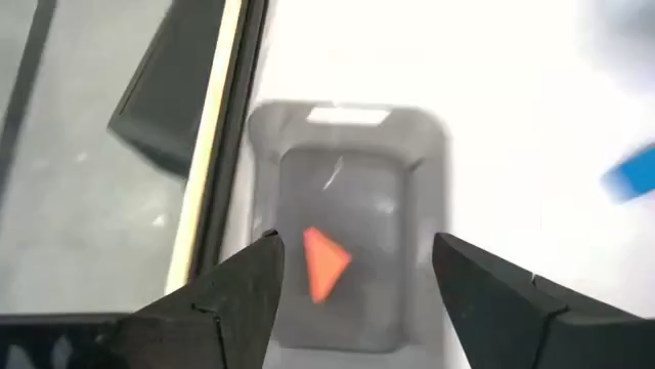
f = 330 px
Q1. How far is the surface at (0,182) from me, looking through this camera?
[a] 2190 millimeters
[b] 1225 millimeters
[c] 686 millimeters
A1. [b] 1225 millimeters

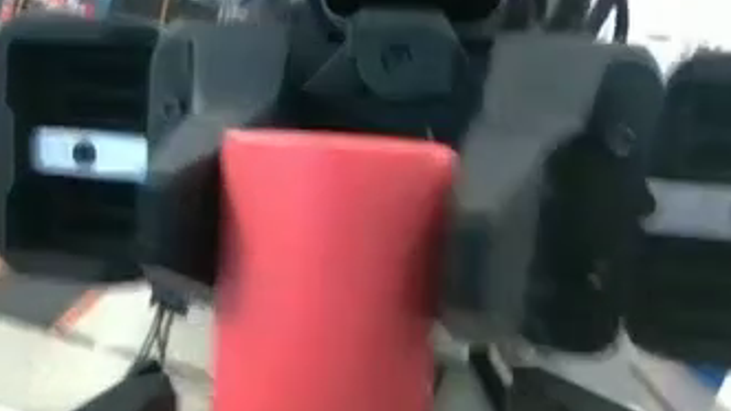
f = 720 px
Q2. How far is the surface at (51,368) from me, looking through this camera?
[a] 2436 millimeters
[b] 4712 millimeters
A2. [a] 2436 millimeters

